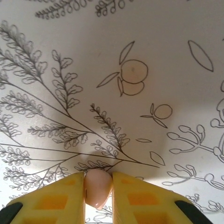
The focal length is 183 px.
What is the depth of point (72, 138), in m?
0.081
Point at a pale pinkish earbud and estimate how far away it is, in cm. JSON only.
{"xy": [97, 185], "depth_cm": 8.3}
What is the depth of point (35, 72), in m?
0.065
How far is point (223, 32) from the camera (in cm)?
5.4
